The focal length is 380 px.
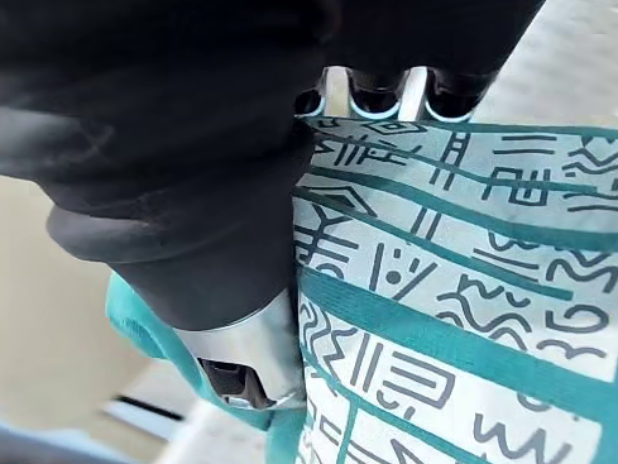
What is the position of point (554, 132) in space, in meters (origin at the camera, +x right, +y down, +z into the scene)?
(0.050, -0.020, 0.078)

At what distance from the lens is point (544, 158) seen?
76mm

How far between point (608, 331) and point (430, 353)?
0.094 ft

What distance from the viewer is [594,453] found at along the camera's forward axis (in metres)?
0.056

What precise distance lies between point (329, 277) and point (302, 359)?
0.022 meters

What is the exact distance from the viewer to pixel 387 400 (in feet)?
0.217

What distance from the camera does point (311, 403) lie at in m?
0.078

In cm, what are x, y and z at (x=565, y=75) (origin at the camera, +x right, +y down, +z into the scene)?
(10.2, -6.2, 15.5)

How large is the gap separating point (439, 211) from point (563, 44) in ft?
0.422

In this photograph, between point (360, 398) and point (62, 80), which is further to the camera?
point (360, 398)

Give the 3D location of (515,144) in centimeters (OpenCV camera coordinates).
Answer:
(4.3, -1.8, 8.1)

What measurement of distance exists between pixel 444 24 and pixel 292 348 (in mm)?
67

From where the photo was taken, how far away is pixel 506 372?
0.061 m

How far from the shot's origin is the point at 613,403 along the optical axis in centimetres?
5.7

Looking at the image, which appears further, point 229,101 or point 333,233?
point 333,233

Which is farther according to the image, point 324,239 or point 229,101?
point 324,239

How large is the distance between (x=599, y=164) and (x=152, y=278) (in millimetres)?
83

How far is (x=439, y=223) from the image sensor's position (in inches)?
2.93

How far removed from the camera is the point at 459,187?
0.256ft

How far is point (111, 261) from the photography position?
0.062m

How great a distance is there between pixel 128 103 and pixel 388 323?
0.052 metres
